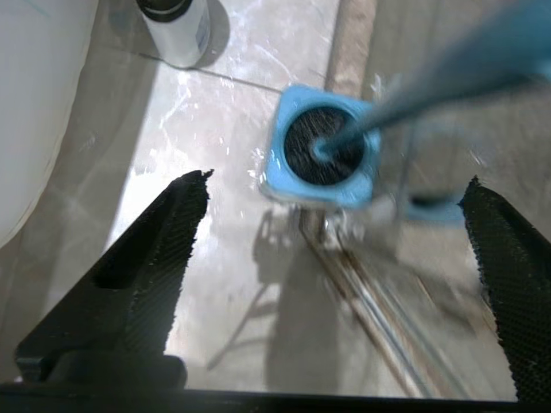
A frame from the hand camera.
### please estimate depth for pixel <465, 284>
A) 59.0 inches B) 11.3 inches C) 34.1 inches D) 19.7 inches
D)

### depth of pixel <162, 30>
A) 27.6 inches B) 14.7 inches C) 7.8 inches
B)

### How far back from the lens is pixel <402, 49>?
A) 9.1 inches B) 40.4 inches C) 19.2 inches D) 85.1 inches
C)

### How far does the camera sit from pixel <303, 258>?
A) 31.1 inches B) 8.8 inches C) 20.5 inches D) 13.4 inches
C)

